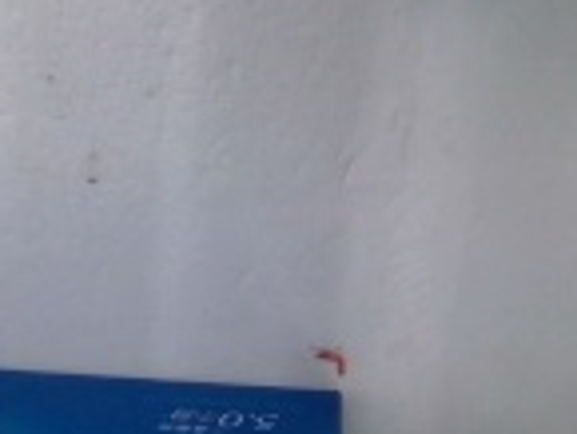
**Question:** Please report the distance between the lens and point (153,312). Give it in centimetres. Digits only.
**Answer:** 27.5

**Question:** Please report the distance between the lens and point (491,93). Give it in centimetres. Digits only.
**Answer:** 25.7

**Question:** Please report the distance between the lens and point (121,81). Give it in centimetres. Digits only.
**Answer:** 26.2

